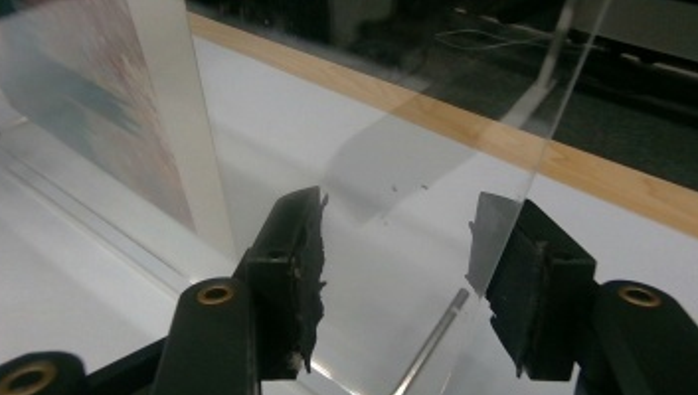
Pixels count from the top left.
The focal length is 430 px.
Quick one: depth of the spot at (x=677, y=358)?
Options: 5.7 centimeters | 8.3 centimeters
5.7 centimeters
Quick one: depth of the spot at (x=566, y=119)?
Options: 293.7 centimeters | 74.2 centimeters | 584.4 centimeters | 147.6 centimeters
147.6 centimeters
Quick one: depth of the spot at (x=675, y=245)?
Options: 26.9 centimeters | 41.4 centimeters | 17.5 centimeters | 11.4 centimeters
26.9 centimeters
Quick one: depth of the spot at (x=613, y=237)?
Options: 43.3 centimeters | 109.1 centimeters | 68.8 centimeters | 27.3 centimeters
27.3 centimeters
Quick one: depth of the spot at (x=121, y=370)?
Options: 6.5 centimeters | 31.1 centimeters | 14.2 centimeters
6.5 centimeters
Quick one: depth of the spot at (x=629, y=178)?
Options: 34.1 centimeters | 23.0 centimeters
34.1 centimeters
